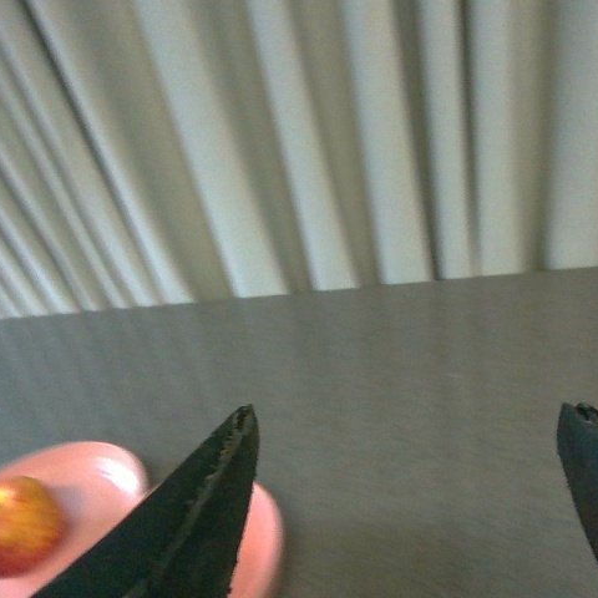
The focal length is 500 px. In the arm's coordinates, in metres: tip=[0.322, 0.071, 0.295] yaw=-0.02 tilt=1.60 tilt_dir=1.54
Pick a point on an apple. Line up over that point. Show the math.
Apple: pixel (9, 525)
Spot straight below the gripper: below the picture
Error right in the picture ~ -0.324 m
Error up in the picture ~ 0.180 m
Picture right, in the arm's axes = (cos(yaw), sin(yaw)) = (cos(-0.02), sin(-0.02)) = (1.000, -0.020)
Picture up, in the arm's axes = (-sin(yaw), cos(yaw)) = (0.020, 1.000)
Move = error right * picture right + error up * picture up = -0.324 * (1.000, -0.020) + 0.180 * (0.020, 1.000) = (-0.320, 0.186) m
New position = tip + move = (0.322, 0.071) + (-0.320, 0.186) = (0.002, 0.257) m
Distance to move = sqrt((-0.320)**2 + 0.186**2) = 0.370 m
Lined up before moving (within 0.02 m)? 0.370 >= 0.02, so no
